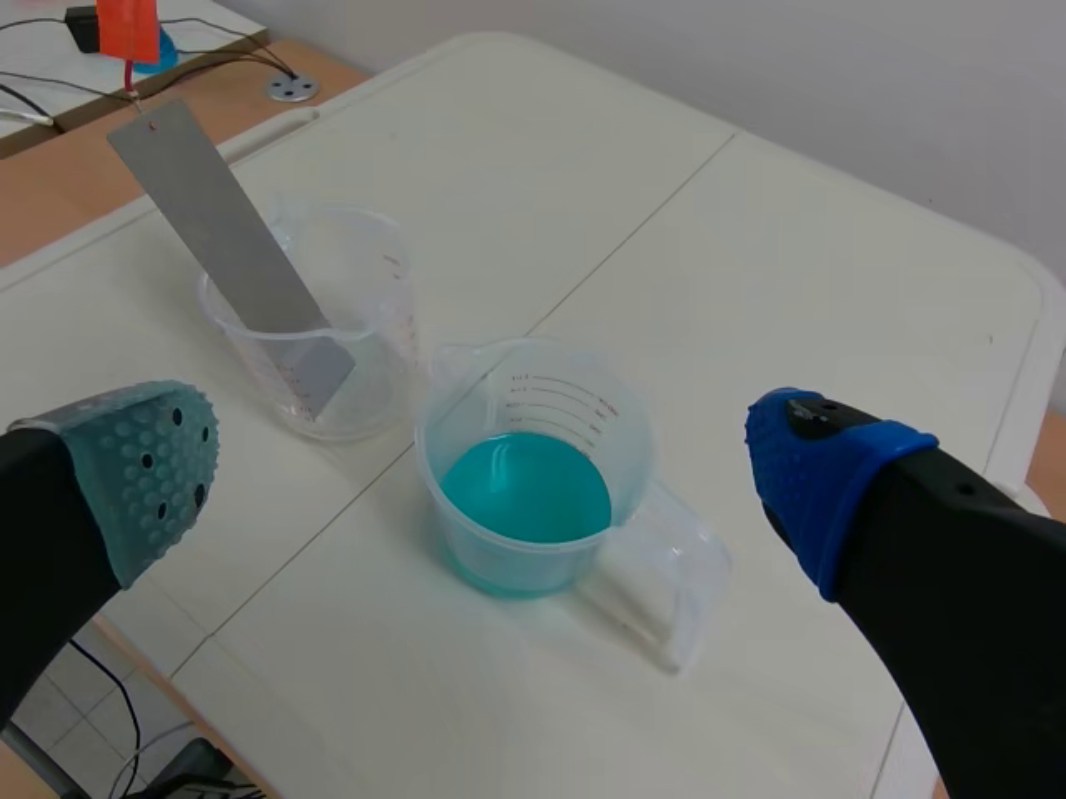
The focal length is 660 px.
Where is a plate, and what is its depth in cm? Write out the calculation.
Location: (217, 225)
Edge pixels: (136, 116), (326, 402)
Span in pixels = √((326 − 136)² + (402 − 116)²) = 343 px
Physical span ≈ 14.2 cm
Depth = focal length × physical span ÷ span in pixels = 660 × 14.2 ÷ 343 = 27.3 cm
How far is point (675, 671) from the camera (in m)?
0.287
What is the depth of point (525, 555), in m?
0.249
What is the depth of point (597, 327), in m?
0.404
